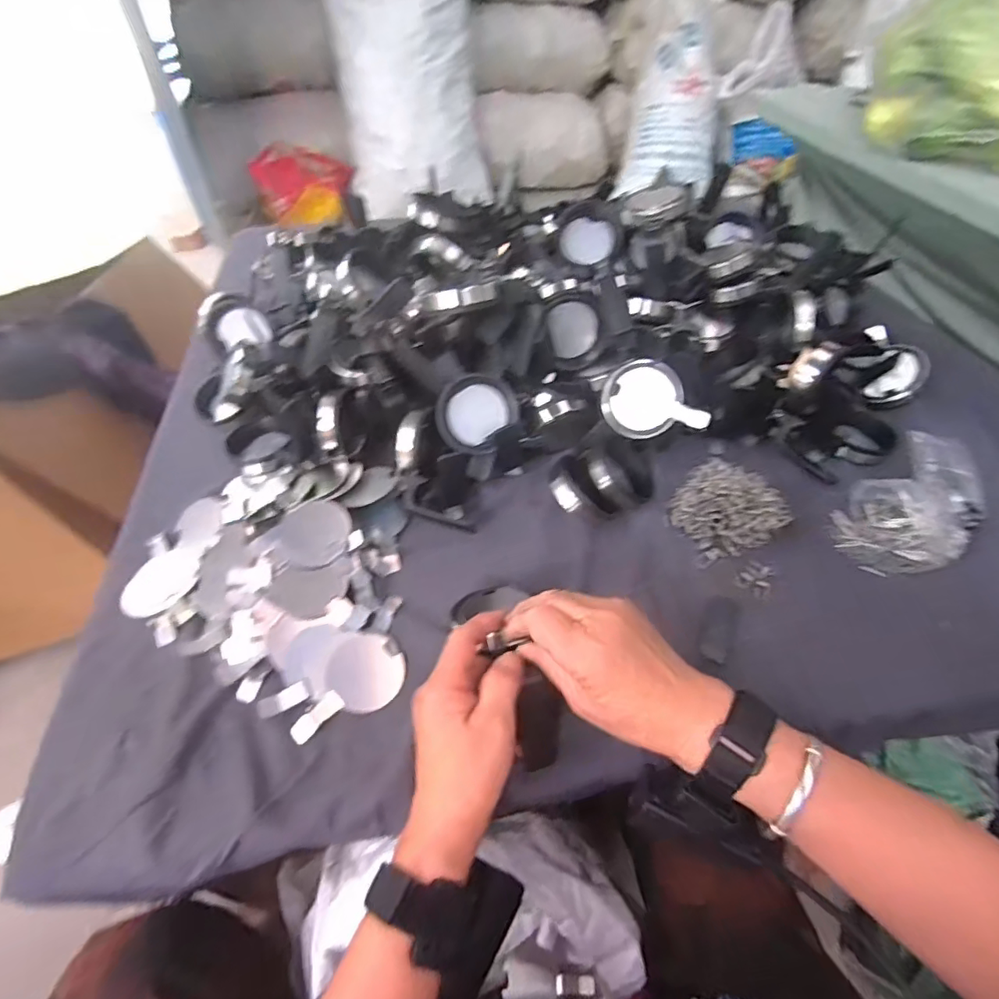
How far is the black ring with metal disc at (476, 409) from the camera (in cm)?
49.4
